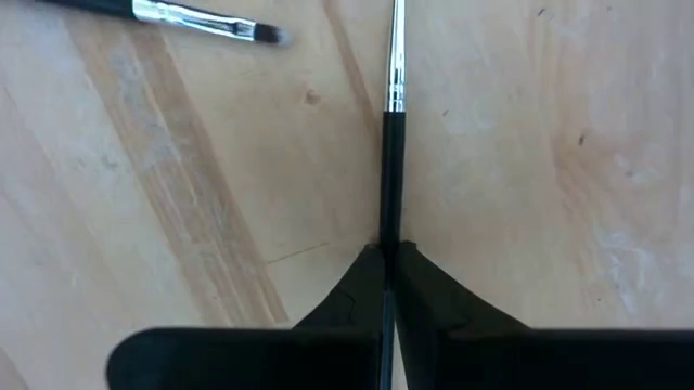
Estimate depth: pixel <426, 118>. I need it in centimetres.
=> The camera is separated from pixel <426, 118> by 10.0 cm.
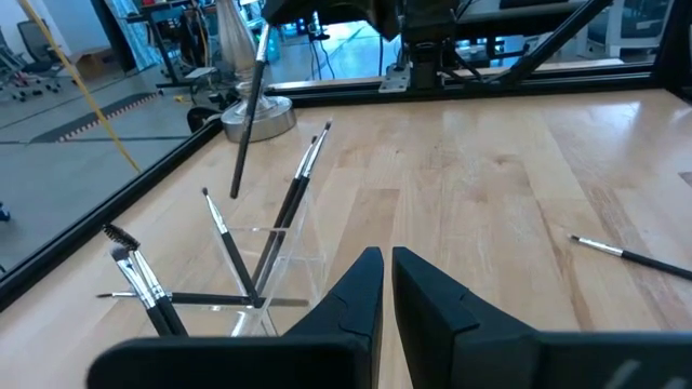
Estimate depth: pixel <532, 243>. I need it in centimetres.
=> The camera is separated from pixel <532, 243> by 32.2 cm.
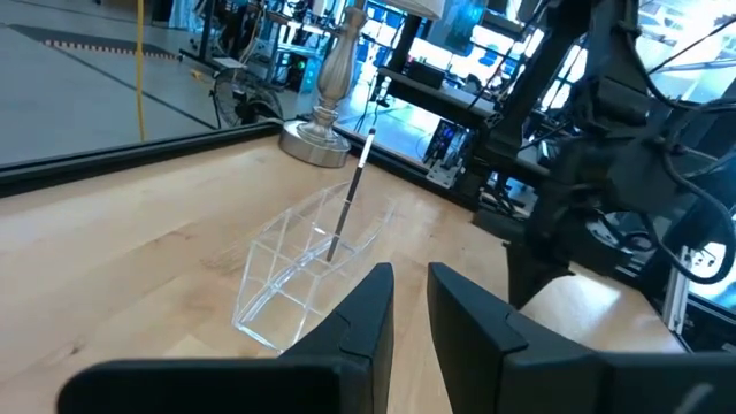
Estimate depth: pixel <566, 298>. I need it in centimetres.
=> The camera is separated from pixel <566, 298> by 52.9 cm.
